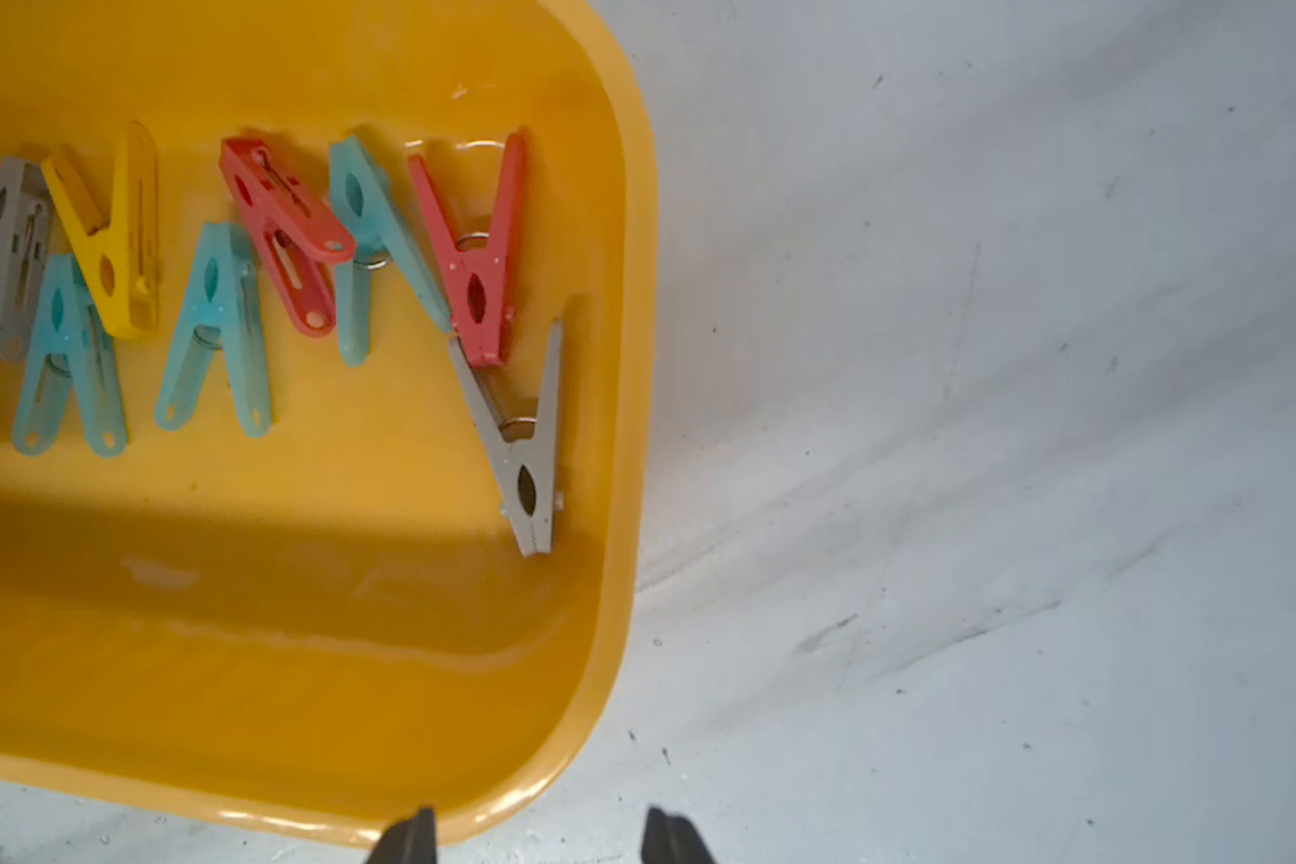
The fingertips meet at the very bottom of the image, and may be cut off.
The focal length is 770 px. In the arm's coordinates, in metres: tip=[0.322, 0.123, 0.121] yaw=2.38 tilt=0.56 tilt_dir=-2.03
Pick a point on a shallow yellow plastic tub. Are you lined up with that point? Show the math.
Shallow yellow plastic tub: at (229, 626)
Where the gripper would land: (593, 748)
Offset right in the picture ≈ -0.111 m
Offset up in the picture ≈ 0.005 m
Picture right, in the arm's axes = (cos(yaw), sin(yaw)) = (cos(2.38), sin(2.38)) = (-0.724, 0.690)
Picture up, in the arm's axes = (-sin(yaw), cos(yaw)) = (-0.690, -0.724)
Move = offset right · picture right + offset up · picture up = -0.111 · (-0.724, 0.690) + 0.005 · (-0.690, -0.724) = (0.077, -0.080) m
Goal = tip + move = (0.322, 0.123) + (0.077, -0.080) = (0.399, 0.043) m
Distance to move = √(0.077² + (-0.080)²) = 0.111 m
Lined up (within 0.02 m)? 0.111 ≥ 0.02, so no
